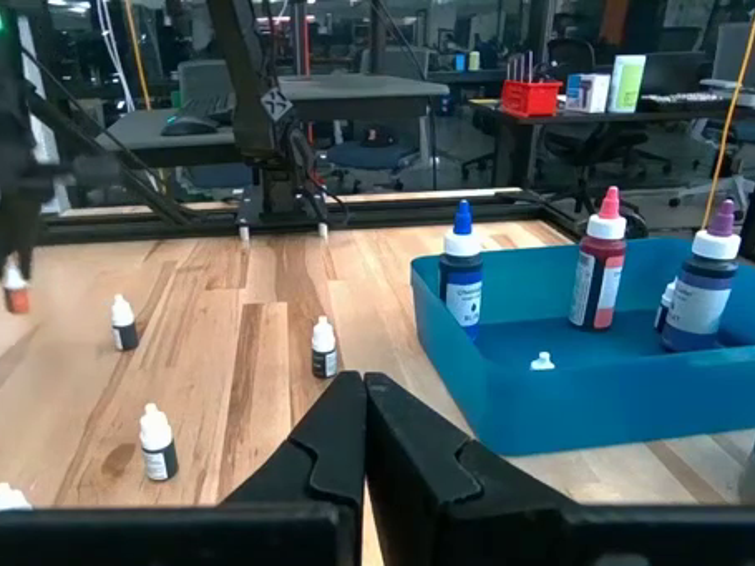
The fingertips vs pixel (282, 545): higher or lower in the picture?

higher

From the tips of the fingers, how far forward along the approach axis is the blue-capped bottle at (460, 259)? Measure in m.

about 0.307 m

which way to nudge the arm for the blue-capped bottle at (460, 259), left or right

right

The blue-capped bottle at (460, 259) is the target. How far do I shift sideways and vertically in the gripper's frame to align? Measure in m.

right: 0.106 m / down: 0.061 m

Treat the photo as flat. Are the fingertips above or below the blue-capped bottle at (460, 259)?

below

